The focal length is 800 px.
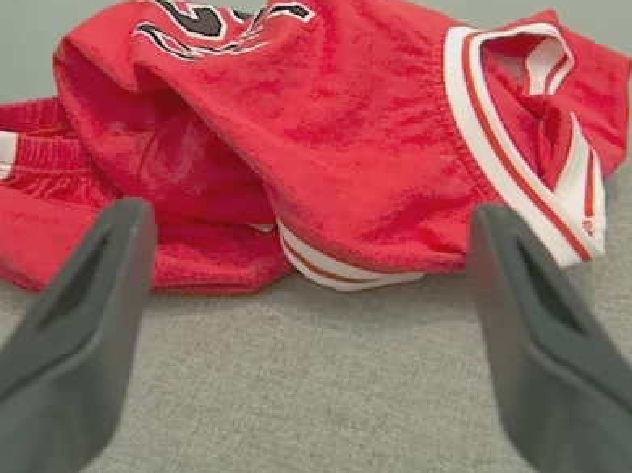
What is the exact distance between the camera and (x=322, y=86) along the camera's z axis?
0.32m

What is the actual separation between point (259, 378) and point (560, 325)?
0.21 m

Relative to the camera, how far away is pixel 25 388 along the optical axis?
0.07 meters

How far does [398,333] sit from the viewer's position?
1.006 feet

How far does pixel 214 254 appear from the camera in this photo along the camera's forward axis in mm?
323

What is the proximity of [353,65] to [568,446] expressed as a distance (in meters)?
0.26

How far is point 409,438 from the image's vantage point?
26.8 cm

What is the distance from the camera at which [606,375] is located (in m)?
0.08

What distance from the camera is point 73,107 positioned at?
345mm

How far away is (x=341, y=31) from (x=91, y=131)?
0.12 metres

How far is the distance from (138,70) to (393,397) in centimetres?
16.0

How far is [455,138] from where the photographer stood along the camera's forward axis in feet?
1.05

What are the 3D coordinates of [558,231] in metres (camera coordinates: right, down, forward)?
(0.093, -0.002, 0.309)

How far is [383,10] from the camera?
332 millimetres

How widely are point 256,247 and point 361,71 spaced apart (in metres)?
0.08

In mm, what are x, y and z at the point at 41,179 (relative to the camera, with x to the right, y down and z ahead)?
(-117, -24, 330)

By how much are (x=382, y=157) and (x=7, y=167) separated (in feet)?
0.51

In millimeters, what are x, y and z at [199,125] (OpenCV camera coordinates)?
(-47, -45, 316)
